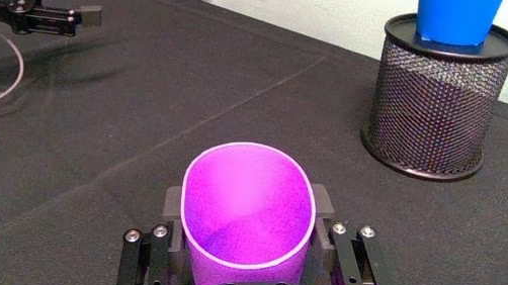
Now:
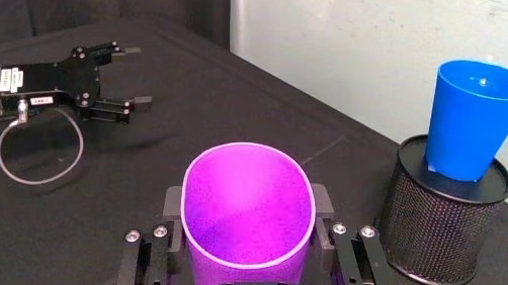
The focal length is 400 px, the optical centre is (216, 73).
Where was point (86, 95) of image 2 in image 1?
[22, 2]
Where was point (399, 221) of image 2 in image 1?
[391, 109]
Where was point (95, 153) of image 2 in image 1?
[42, 86]
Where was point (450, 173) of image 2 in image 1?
[447, 39]
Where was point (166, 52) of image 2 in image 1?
[129, 2]
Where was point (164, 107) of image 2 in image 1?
[124, 45]
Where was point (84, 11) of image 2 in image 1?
out of view
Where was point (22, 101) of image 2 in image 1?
out of view
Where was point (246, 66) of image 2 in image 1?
[215, 9]
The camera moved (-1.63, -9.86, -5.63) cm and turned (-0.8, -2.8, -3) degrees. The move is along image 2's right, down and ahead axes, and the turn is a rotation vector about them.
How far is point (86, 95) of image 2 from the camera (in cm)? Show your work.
Same point in image 1: (22, 2)
Lens distortion: small
With the camera's turn undone = (22, 2) rotated by (0.8, 2.8, 3) degrees = (49, -12)
Shift in y = -12 - 95 = -107 px
Pixels from centre = -12 - 73 = -85 px
Depth = (focal length * move down - pixels from centre * move ahead) / shift = (400 * (-9.86) - (-85) * (-5.63)) / (-107) = (-3944 - 478.55) / (-107) = -4422.55 / (-107) = 41.3 cm
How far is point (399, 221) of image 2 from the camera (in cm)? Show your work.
Same point in image 1: (391, 109)
Lens distortion: small
With the camera's turn undone = (391, 109) rotated by (0.8, 2.8, 3) degrees = (413, 114)
Shift in y = 114 - 221 = -107 px
Pixels from centre = 114 - 73 = 41 px
Depth = (focal length * move down - pixels from centre * move ahead) / shift = (400 * (-9.86) - 41 * (-5.63)) / (-107) = (-3944 - (-230.83)) / (-107) = -3713.17 / (-107) = 34.7 cm
